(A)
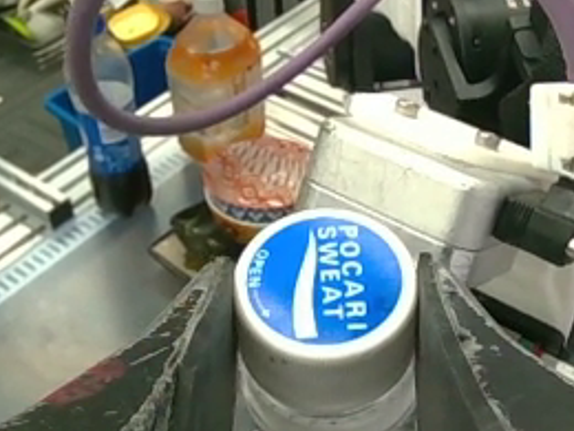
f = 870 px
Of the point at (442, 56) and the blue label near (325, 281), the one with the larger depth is the point at (442, 56).
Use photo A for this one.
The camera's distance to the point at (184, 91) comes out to 0.93 m.
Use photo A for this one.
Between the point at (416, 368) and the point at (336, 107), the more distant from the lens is the point at (336, 107).
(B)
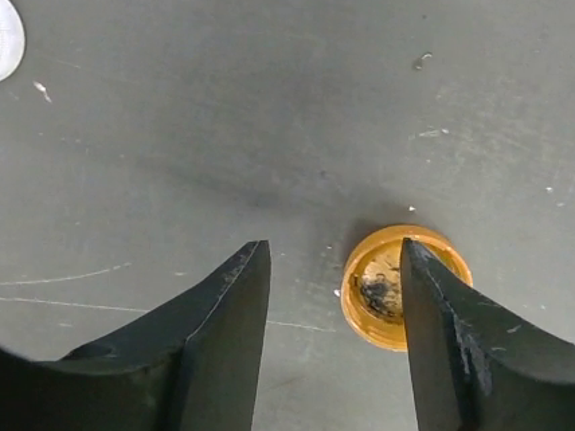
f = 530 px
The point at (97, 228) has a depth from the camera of 0.18 m.
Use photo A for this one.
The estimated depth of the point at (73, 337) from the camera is 0.83 m.
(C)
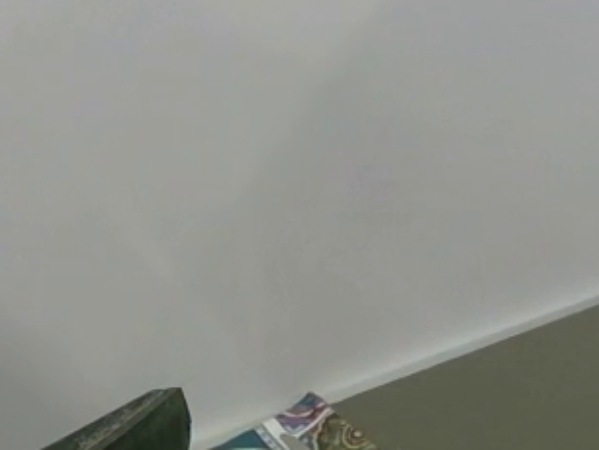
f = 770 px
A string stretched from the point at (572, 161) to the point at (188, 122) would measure 0.51 m.
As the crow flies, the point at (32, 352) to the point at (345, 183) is 0.37 m.
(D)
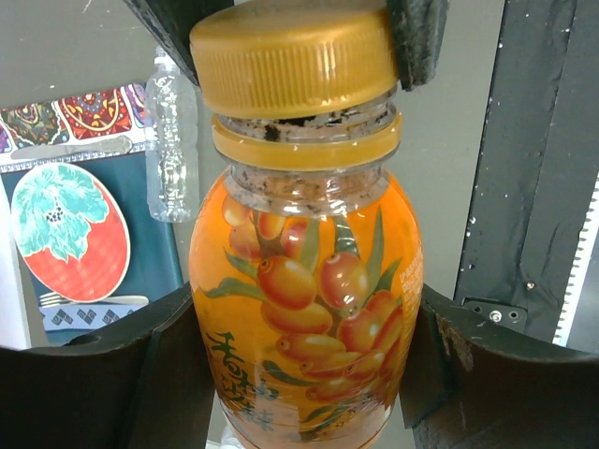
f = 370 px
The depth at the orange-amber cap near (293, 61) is 0.05 m.
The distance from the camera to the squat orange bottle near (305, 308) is 0.07 m.
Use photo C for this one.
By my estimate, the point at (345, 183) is 0.87 m from the camera.
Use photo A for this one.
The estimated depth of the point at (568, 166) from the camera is 0.17 m.
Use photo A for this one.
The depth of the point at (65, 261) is 0.91 m.
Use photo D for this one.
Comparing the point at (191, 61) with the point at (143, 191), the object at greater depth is the point at (143, 191).
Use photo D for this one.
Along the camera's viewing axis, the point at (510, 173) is 0.40 m out.
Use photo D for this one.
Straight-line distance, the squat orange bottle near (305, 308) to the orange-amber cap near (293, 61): 0.04 m.
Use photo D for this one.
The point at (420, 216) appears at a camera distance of 0.44 m.
